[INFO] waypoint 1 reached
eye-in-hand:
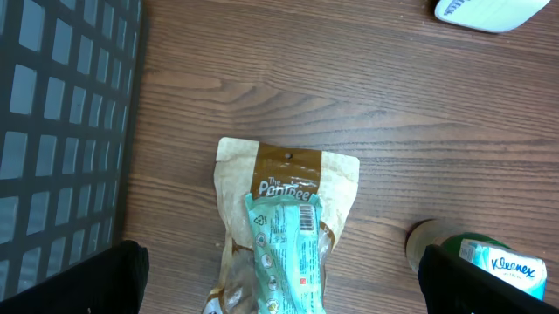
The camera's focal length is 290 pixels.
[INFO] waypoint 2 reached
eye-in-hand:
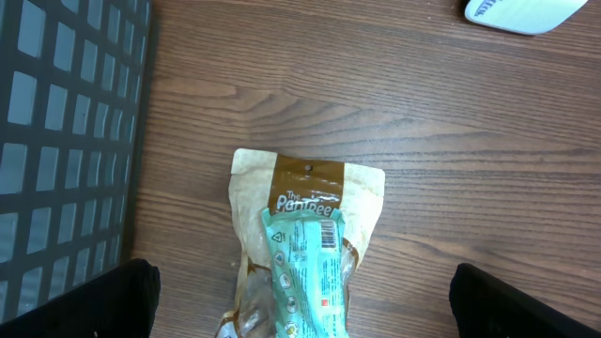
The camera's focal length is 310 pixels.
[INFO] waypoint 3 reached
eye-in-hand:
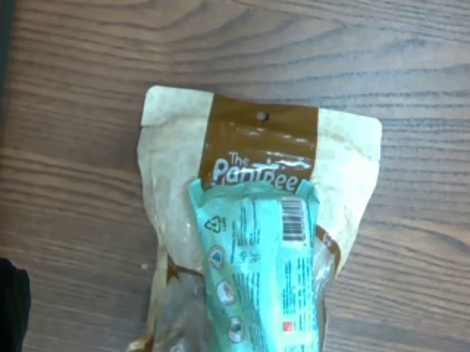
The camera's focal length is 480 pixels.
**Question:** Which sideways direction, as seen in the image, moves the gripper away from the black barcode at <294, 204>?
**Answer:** left

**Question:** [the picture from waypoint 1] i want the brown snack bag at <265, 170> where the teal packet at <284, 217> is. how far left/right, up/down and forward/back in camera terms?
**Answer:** 1.9 cm to the right, 4.3 cm down, 2.6 cm back

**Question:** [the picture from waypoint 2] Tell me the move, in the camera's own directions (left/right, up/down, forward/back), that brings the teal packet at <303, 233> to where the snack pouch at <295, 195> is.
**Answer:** 0.8 cm to the left, 3.1 cm up, 2.3 cm forward

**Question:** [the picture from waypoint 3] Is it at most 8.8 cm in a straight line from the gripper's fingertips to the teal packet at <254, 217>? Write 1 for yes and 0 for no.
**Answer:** 0

